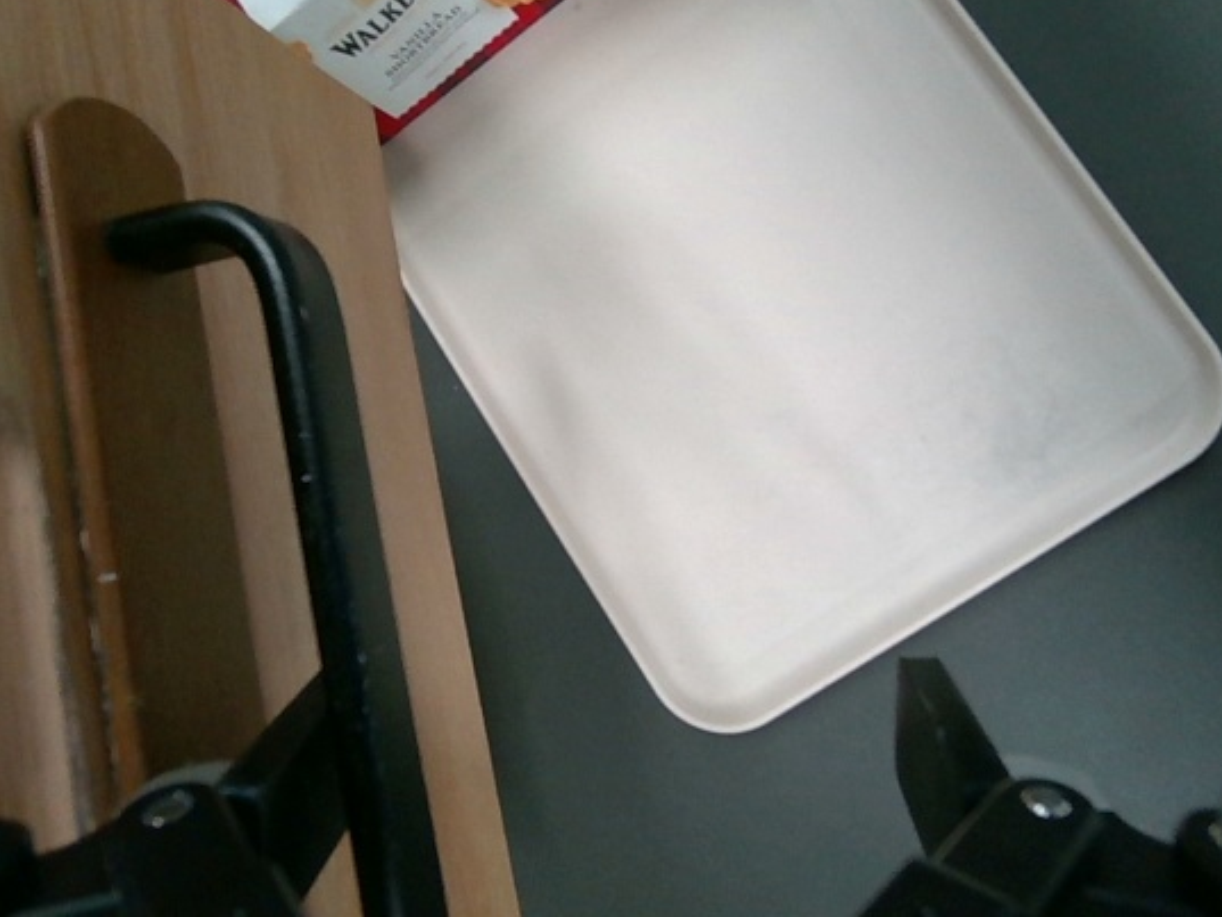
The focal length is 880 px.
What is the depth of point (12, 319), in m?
0.13
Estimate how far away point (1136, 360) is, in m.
0.36
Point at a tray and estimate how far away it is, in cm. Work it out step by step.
Position in the image: (813, 337)
Edges: (558, 12), (985, 585)
Size in pixels = √((985 - 558)² + (585 - 12)²) = 715 px
Physical size ≈ 31.7 cm
Distance from the camera = focal length · physical size / size in pixels = 880 · 31.7 / 715 = 39.0 cm
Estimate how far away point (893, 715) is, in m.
0.37
